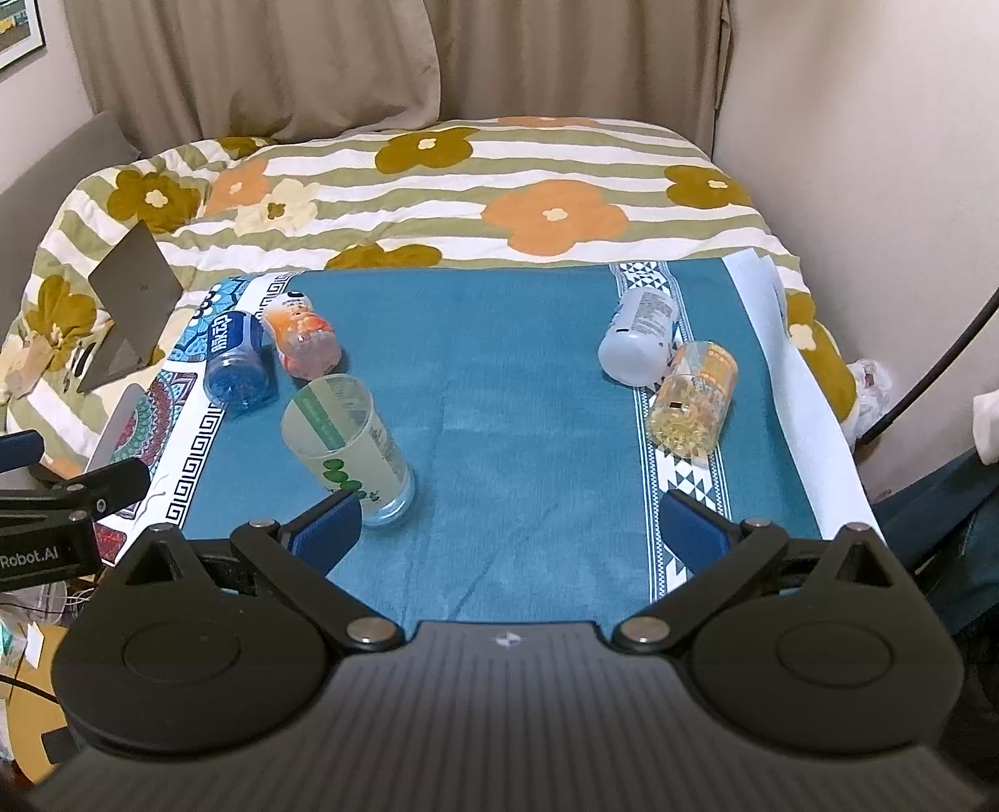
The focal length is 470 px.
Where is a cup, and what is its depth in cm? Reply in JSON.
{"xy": [334, 430], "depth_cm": 32.2}
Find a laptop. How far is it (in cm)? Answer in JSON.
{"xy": [137, 286], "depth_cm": 69.5}
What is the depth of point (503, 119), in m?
1.254
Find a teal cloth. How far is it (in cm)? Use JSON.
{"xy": [525, 523], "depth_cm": 33.3}
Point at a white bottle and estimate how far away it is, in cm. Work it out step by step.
Position in the image: (636, 348)
Endpoints: (610, 324), (671, 348)
Size in pixels = √((671 − 610)² + (348 − 324)²) = 66 px
Real size ≈ 5.5 cm
Distance from the camera = focal length × real size / size in pixels = 470 × 5.5 / 66 = 39.2 cm
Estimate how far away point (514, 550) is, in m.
0.321
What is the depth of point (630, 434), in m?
0.376
